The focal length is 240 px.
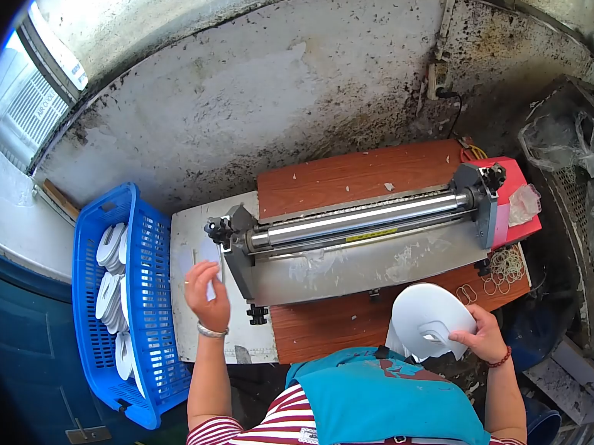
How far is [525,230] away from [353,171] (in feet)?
1.798

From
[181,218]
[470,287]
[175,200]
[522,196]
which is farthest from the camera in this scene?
[175,200]

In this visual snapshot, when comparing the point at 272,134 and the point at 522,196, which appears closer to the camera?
the point at 522,196

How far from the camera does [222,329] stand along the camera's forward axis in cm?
37.1

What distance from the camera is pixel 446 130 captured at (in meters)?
0.809

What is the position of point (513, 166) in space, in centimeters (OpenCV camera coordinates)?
(55.8, -14.7, 41.2)

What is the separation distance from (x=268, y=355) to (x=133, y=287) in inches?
17.21

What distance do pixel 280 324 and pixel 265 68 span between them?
0.690m

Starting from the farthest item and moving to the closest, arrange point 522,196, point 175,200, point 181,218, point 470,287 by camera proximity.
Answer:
point 175,200, point 181,218, point 470,287, point 522,196

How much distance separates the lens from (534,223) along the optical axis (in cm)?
36.2

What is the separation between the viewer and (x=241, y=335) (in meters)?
0.637

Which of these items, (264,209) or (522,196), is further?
(264,209)

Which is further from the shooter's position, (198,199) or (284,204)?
(198,199)

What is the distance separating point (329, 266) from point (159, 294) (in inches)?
24.34

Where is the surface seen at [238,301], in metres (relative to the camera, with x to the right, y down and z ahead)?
(-0.180, 0.233, 0.668)

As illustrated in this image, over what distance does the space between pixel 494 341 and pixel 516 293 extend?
0.412 metres

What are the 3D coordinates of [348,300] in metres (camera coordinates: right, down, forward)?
(0.134, 0.210, 0.602)

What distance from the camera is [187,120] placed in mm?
632

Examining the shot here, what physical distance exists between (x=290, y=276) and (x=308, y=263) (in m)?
0.045

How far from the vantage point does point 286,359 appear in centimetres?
58.3

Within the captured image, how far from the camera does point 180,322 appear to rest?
0.694 meters

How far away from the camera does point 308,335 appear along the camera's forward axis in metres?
0.603

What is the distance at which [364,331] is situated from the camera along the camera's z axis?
1.852 ft
